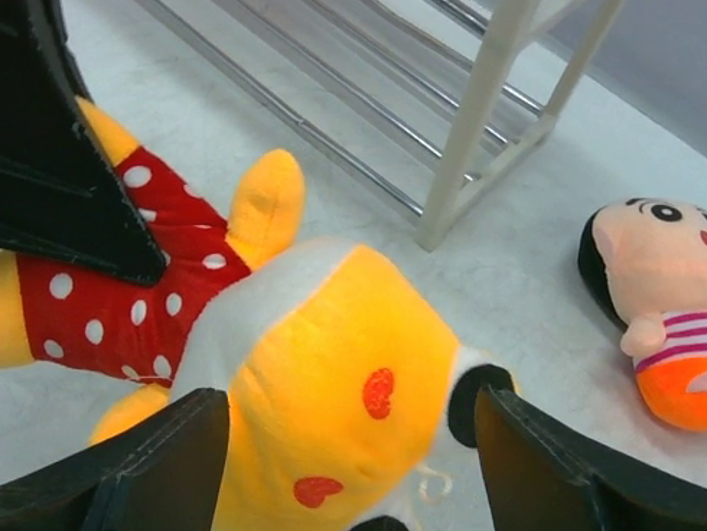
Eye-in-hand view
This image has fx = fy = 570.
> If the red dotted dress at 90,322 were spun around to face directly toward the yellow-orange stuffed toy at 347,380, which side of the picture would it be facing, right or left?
Right.
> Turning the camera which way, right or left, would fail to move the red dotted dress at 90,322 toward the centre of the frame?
Right.
